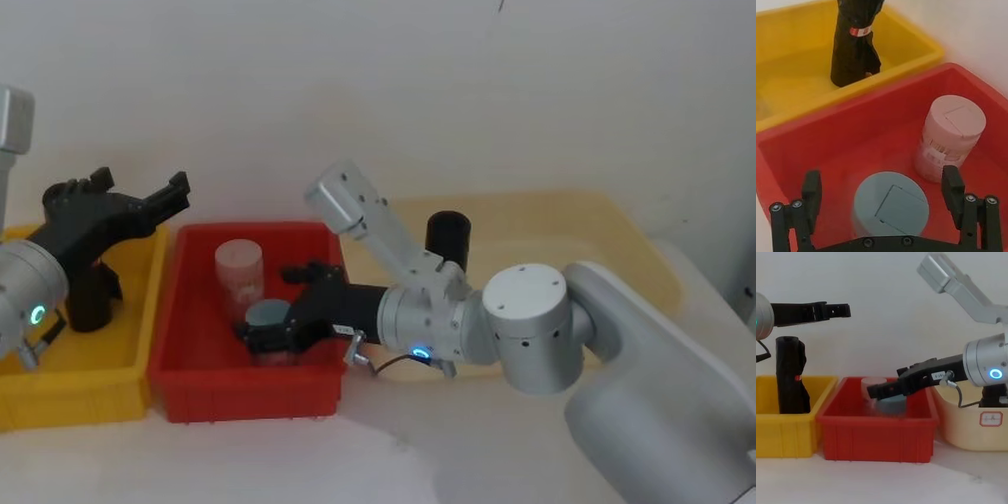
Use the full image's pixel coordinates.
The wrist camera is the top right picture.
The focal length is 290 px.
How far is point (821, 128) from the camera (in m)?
0.261
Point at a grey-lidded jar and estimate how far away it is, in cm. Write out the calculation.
Location: (891, 208)
Opposite edges: (853, 204), (928, 203)
Apparent size = √((928 − 853)² + (204 − 203)²) = 75 px
Real size ≈ 5.0 cm
Distance from the camera = focal length × real size ÷ apparent size = 290 × 5.0 ÷ 75 = 19.3 cm
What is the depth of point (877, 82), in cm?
29.0
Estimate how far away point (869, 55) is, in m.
0.344
